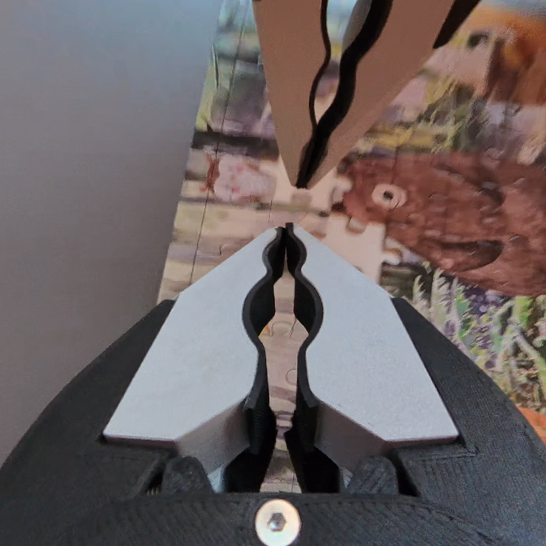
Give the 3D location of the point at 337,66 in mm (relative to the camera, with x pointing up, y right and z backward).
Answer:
(116, 37, -205)

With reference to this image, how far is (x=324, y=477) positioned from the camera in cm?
17.5

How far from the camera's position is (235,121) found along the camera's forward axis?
0.631ft

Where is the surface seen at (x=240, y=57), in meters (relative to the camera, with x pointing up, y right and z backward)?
(0.115, -0.016, -0.197)

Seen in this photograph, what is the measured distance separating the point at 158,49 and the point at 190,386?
18.5 centimetres

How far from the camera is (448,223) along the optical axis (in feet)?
0.657

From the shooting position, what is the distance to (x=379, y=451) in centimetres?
6.4

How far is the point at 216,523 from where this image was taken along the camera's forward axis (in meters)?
0.052

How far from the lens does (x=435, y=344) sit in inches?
3.21

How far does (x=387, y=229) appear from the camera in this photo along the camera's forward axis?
0.196 meters

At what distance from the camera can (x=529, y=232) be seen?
0.206m

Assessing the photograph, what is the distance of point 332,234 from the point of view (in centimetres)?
19.2

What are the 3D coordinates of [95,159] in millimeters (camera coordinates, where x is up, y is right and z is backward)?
(55, -84, -182)
